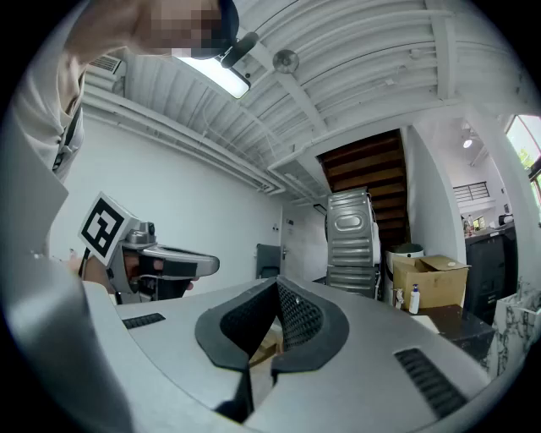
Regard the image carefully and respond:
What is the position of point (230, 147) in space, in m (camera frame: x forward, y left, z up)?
(1.960, 0.758, 1.155)

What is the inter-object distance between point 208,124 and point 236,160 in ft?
2.135

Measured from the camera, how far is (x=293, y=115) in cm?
137.0

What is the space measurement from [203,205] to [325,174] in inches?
77.70

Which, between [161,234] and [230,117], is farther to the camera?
[230,117]

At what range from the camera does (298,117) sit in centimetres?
138.5

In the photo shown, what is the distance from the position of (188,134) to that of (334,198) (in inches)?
77.31

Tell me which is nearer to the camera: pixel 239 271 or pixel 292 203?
pixel 239 271

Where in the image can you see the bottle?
(413,298)

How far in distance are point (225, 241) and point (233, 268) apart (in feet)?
1.543

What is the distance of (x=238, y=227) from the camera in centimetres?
215.9

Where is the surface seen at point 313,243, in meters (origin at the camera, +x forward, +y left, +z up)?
(4.047, -1.259, -0.941)

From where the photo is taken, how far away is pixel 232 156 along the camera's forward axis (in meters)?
1.721

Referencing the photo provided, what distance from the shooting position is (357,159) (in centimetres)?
166.3

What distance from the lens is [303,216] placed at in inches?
151.93

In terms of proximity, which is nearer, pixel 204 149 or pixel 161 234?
pixel 161 234

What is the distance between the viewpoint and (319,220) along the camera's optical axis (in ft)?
15.436

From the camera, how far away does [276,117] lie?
1.421 meters
